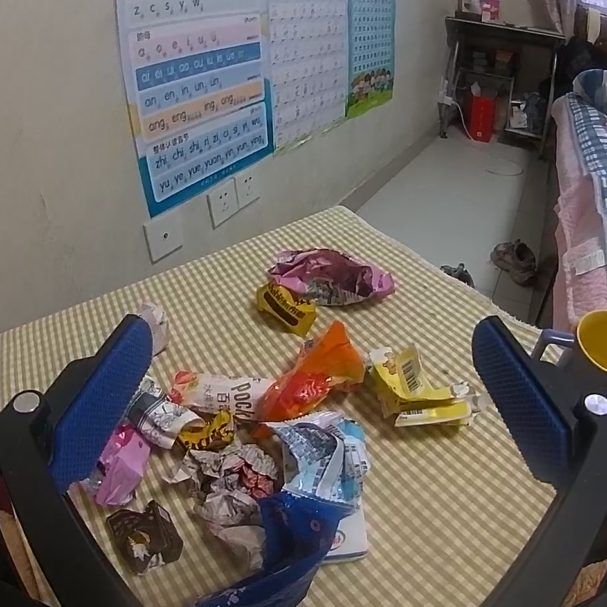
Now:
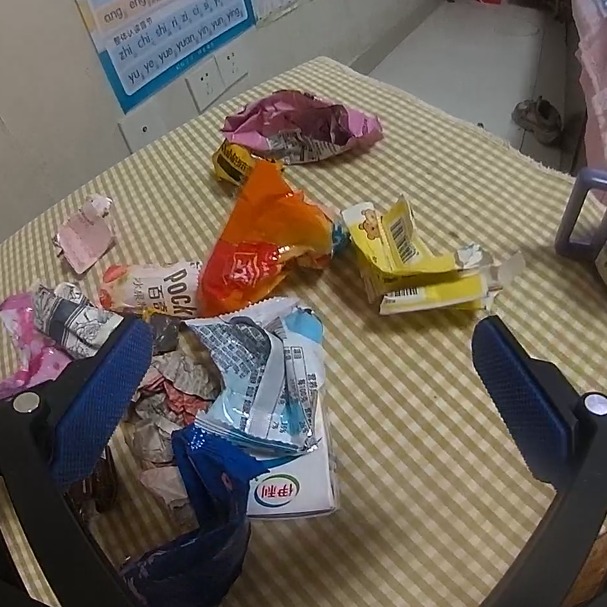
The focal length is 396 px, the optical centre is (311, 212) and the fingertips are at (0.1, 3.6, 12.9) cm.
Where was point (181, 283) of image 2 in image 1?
[245, 393]
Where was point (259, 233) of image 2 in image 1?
[321, 366]
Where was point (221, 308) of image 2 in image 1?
[285, 416]
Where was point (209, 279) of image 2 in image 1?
[285, 396]
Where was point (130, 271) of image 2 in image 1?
[200, 378]
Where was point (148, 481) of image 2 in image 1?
[227, 536]
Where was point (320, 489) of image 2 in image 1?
[359, 538]
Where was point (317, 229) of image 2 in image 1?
[357, 366]
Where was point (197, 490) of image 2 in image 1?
[277, 538]
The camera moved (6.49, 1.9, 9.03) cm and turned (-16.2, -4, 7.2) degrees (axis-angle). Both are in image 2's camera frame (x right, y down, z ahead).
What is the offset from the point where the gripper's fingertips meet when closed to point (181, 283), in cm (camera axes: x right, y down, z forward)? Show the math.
Match in image 1: (245, 393)
Lens distortion: noticeable, but triangulation still works here
Without the rotation = (245, 393) rotated by (16.2, 4, -7.2) degrees = (292, 274)
Disparity in x = 292 − 181 = 111 px
Pixels from centre = 292 − 311 = -19 px
Depth = (focal length × move right − pixels from centre × move ahead) ÷ disparity = (396 × 6.49 − (-19) × 9.03) ÷ 111 = (2570.04 − (-171.57)) ÷ 111 = 2741.61 ÷ 111 = 24.7 cm
Right of the camera ≈ -8.6 cm
Down from the camera ≈ 4.7 cm
From the fingertips = (right, down, depth) − fingertips = (-8.6, 4.7, 24.7) − (0.1, 3.6, 12.9) = (-8.7, 1.1, 11.8) cm
Would the fingertips close on that exact spot? no
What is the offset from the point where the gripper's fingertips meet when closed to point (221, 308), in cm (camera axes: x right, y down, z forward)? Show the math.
Match in image 1: (285, 416)
Lens distortion: noticeable, but triangulation still works here
Without the rotation = (285, 416) rotated by (16.2, 4, -7.2) degrees = (331, 289)
Disparity in x = 331 − 221 = 110 px
Pixels from centre = 331 − 311 = 20 px
Depth = (focal length × move right − pixels from centre × move ahead) ÷ disparity = (396 × 6.49 − 20 × 9.03) ÷ 110 = (2570.04 − 180.6) ÷ 110 = 2389.44 ÷ 110 = 21.7 cm
Right of the camera ≈ -5.2 cm
Down from the camera ≈ 5.5 cm
From the fingertips = (right, down, depth) − fingertips = (-5.2, 5.5, 21.7) − (0.1, 3.6, 12.9) = (-5.3, 1.9, 8.8) cm
Would the fingertips close on that exact spot? no
